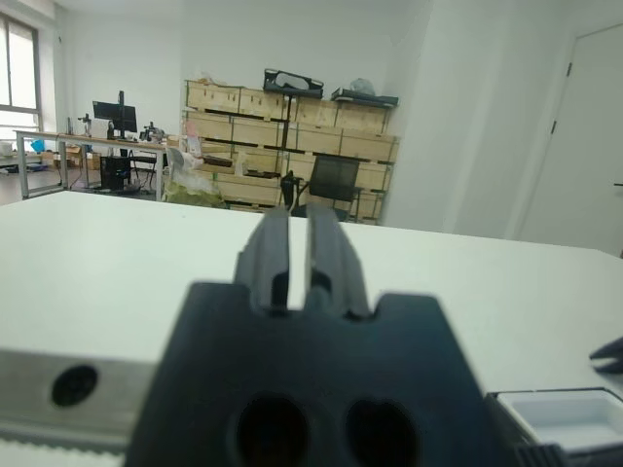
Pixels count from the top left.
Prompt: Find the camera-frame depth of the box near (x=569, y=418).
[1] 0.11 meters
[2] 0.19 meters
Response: 2

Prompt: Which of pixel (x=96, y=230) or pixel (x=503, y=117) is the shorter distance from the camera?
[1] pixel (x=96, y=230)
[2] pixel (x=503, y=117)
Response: 1

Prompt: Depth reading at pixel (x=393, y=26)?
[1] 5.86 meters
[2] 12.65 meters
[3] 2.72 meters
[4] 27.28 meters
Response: 3

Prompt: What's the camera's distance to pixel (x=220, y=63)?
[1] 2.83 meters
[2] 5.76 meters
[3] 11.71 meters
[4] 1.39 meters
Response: 1

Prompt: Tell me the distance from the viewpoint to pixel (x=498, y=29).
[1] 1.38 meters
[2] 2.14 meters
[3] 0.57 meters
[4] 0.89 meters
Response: 2

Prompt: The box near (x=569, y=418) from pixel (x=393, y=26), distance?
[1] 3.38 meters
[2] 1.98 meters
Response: 1

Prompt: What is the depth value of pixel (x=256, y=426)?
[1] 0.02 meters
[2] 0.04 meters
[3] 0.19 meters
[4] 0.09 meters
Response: 2

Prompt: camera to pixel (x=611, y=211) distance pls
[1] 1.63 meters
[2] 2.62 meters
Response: 1

